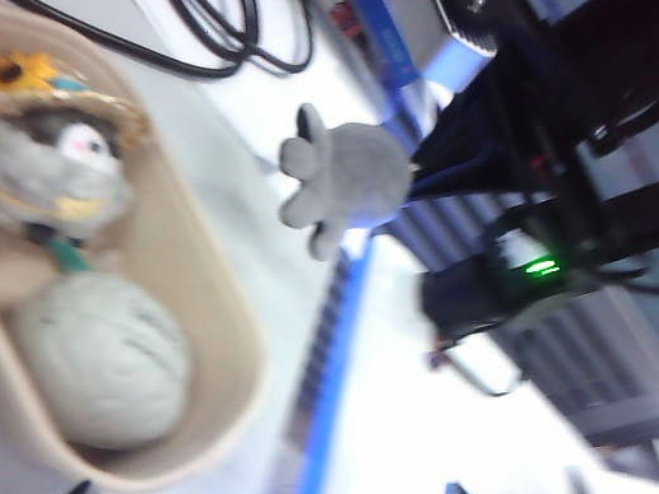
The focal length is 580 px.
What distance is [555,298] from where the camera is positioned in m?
0.425

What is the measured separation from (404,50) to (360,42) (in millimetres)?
53

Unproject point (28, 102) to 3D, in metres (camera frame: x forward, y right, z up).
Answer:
(0.204, -0.105, 0.050)

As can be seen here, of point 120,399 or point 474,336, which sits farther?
point 474,336

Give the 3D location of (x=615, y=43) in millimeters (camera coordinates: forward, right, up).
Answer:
(254, 123, 88)

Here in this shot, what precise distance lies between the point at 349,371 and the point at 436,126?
0.559ft

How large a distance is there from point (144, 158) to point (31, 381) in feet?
0.382

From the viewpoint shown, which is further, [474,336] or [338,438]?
[474,336]

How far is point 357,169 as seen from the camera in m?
0.302

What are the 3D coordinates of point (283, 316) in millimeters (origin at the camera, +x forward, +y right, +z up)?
(358, -29, -43)

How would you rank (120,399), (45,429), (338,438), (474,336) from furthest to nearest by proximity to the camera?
(474,336) → (338,438) → (120,399) → (45,429)

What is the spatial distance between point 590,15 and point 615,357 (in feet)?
3.272

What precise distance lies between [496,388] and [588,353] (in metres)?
0.669

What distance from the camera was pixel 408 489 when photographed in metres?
0.375

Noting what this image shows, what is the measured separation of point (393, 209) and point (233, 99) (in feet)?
0.557

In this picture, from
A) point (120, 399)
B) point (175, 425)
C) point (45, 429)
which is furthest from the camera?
point (175, 425)

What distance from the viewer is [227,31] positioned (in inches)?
17.49

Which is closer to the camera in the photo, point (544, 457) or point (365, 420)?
point (365, 420)

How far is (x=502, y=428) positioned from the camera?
532 mm

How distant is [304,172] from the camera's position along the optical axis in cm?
29.4

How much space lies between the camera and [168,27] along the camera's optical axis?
1.294 feet

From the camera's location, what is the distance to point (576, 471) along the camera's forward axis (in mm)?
642

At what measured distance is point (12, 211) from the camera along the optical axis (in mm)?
206
